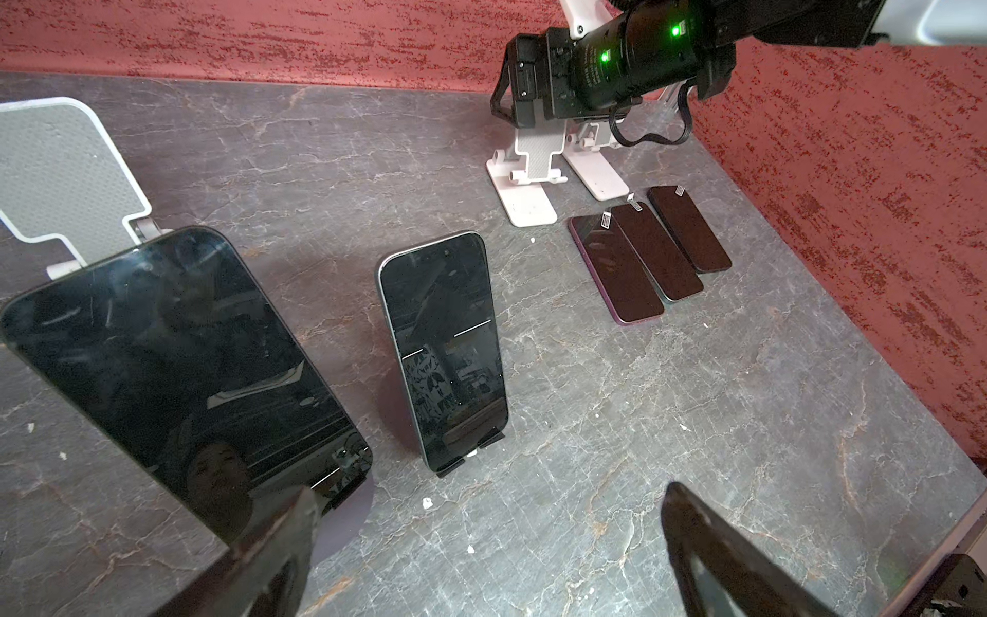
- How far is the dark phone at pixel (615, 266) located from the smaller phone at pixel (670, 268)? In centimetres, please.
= 8.6
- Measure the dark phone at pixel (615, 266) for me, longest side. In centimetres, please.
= 14.4
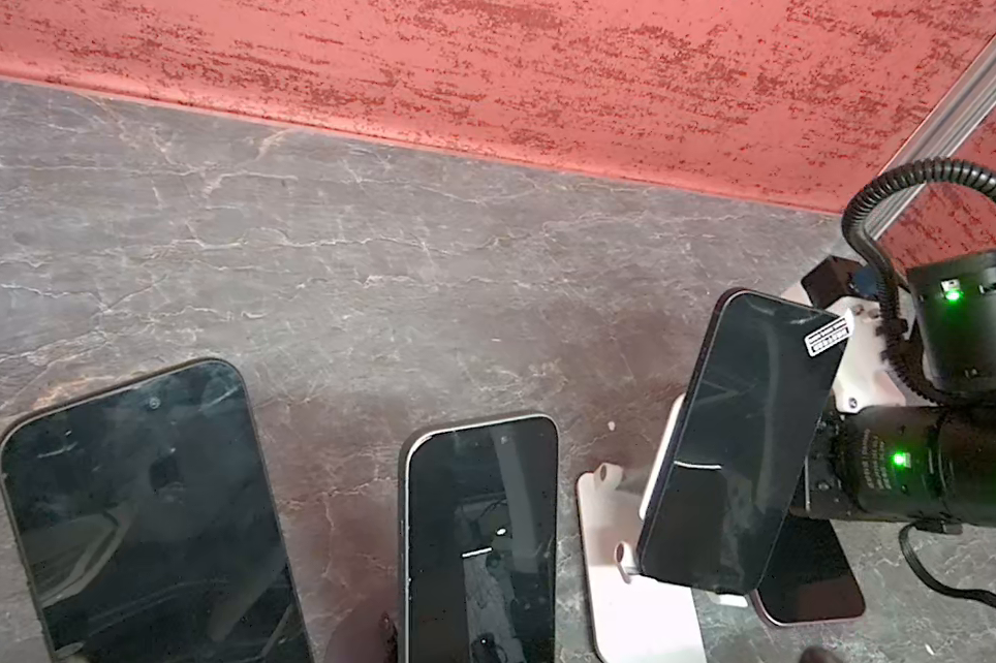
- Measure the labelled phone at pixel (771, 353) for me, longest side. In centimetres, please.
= 14.6
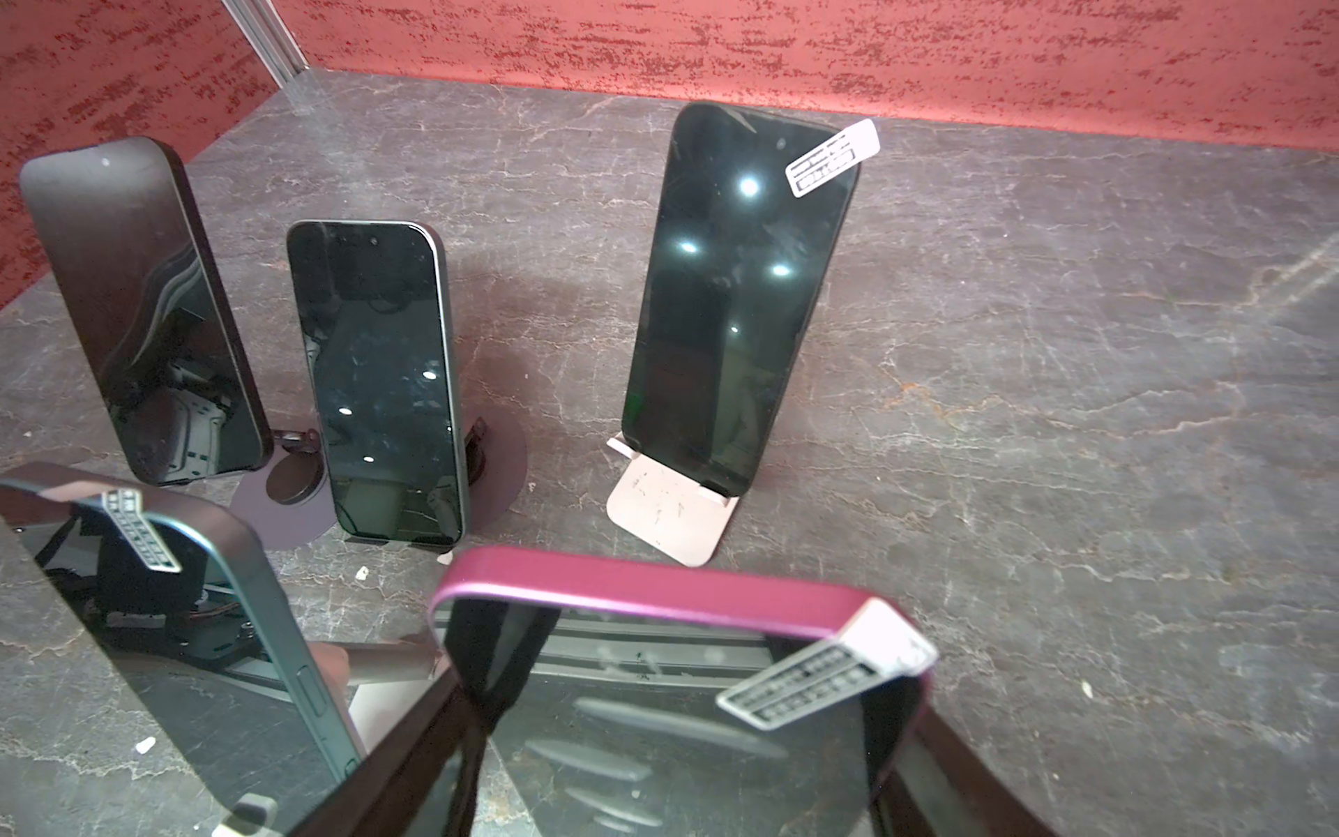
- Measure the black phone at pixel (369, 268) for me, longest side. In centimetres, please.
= 14.3
